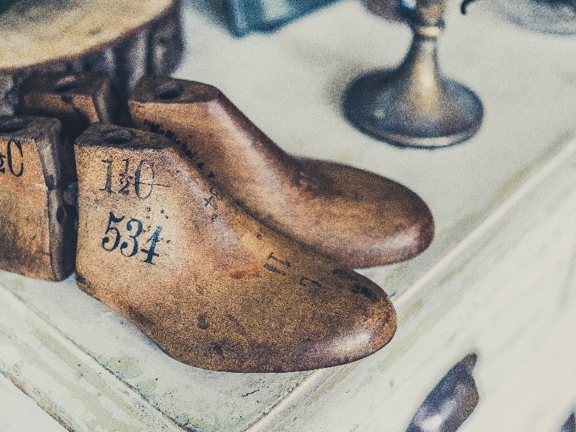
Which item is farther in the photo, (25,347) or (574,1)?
(574,1)

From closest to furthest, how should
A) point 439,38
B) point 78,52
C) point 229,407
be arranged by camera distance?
1. point 229,407
2. point 78,52
3. point 439,38

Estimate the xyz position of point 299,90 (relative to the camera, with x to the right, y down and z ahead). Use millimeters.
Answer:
(11, -121, 704)

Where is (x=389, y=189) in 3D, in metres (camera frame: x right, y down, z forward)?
(0.07, -0.02, 0.54)

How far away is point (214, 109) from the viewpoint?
469mm

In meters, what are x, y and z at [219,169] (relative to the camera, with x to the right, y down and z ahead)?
(-0.05, -0.03, 0.49)

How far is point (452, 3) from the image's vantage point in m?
0.87

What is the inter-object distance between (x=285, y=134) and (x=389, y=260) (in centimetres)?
18

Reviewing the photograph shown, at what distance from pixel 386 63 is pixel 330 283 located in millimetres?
376

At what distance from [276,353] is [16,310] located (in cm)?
19

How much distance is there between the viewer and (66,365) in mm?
450

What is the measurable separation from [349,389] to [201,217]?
141 mm

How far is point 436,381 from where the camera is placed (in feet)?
1.85

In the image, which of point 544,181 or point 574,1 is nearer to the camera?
point 544,181

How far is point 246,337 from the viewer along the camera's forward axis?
0.42 m

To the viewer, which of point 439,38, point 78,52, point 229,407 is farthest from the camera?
point 439,38

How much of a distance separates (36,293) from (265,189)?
0.17 meters

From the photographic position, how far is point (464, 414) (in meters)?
0.62

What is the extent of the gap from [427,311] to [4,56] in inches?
14.7

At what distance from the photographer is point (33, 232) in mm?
460

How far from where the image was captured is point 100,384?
44cm

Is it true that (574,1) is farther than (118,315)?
Yes

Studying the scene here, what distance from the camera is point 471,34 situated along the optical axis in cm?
80
